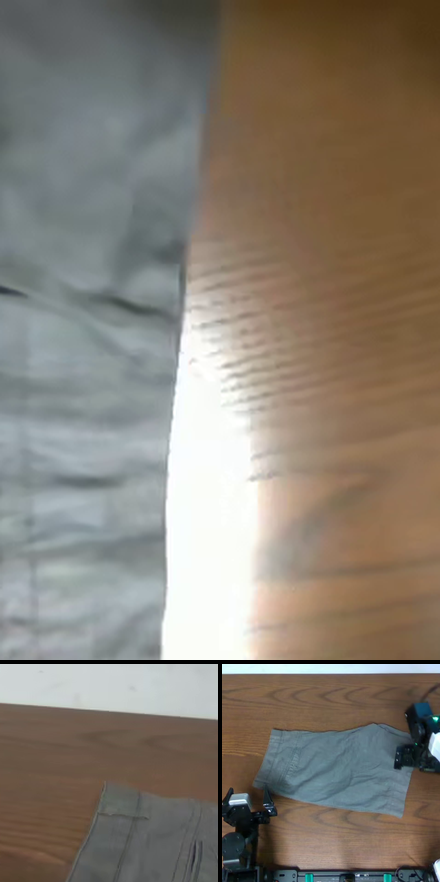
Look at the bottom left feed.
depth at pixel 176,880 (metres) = 0.321
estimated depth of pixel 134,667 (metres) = 0.554
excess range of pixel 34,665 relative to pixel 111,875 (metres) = 0.235
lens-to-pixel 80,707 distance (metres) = 0.592
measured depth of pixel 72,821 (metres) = 0.373
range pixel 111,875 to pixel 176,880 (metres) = 0.056
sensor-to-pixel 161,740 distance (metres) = 0.535
